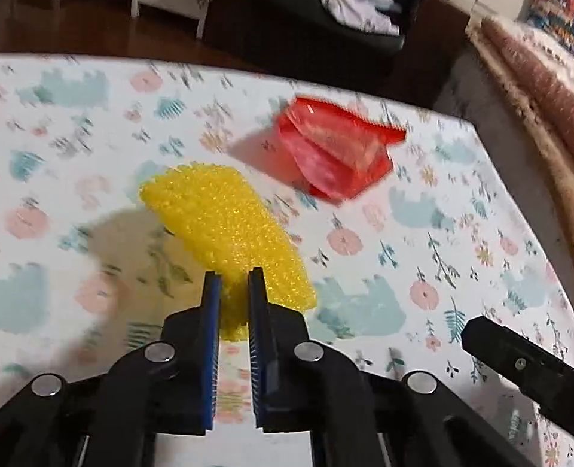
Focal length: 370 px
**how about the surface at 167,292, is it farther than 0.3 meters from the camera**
no

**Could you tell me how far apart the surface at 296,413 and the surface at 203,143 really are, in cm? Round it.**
approximately 20 centimeters

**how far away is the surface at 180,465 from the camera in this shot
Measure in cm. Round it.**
approximately 12 centimeters

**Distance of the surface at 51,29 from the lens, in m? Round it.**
approximately 1.12 meters

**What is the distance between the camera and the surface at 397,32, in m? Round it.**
approximately 1.10 meters

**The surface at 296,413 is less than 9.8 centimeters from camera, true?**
yes

